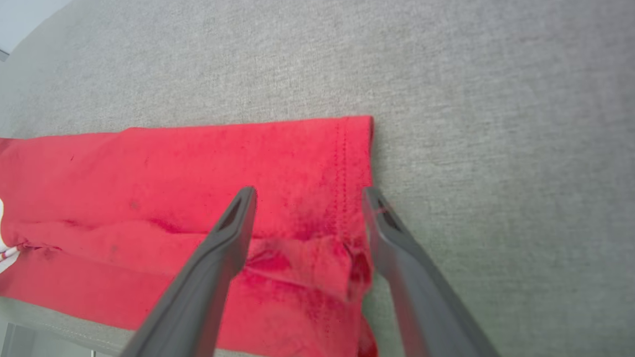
**Work out how far point (16, 42) is from the camera's viewpoint.
[A] 74.3cm
[B] 138.1cm
[C] 476.4cm
[D] 256.5cm**
A

**Please identify which of point (283, 283) and point (132, 8) is nearest the camera.
[A] point (283, 283)
[B] point (132, 8)**
A

**Could you estimate how far point (576, 27) is from the camera?
[A] 12.2cm
[B] 6.9cm
[C] 3.9cm**
A

**How far off is point (495, 101) from whoever took this picture?
[A] 29.2cm
[B] 19.2cm
[C] 12.7cm
[D] 44.4cm**
C

